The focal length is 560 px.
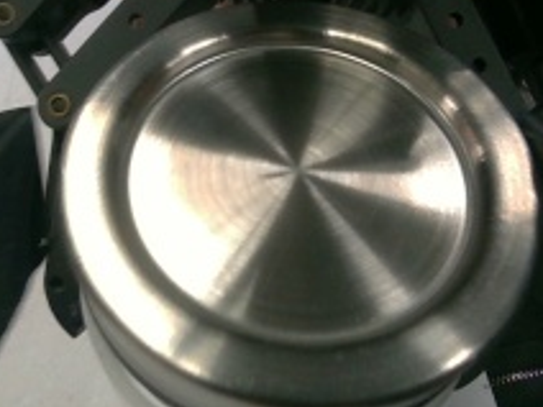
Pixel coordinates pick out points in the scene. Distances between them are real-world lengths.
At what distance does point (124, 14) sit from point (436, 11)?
0.061m

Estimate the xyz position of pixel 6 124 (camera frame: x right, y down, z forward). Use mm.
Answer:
(-42, -13, 86)

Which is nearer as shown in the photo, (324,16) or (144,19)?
(324,16)

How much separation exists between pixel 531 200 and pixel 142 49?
0.183 feet

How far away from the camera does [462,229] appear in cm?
7.0

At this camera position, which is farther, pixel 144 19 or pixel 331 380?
pixel 144 19

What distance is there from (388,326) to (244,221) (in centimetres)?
2.3

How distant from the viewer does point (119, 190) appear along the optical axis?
7.8cm

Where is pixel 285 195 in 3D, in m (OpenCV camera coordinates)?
(0.002, -0.001, 0.079)

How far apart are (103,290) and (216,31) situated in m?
0.040

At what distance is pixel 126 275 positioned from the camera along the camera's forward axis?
0.236ft

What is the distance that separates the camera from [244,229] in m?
0.075

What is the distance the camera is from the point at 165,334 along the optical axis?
0.068 metres

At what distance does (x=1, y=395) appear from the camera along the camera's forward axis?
0.196 metres

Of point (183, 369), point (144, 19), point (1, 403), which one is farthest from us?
point (1, 403)

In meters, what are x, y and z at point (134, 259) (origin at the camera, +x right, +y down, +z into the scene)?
(-0.018, 0.007, 0.073)

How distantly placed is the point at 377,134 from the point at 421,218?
0.059 ft

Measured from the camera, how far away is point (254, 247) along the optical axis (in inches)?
2.92

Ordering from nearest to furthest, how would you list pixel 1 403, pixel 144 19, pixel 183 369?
pixel 183 369, pixel 144 19, pixel 1 403

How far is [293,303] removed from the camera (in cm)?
7.1

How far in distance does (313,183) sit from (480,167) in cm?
2.2

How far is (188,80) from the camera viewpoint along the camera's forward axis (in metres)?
0.077
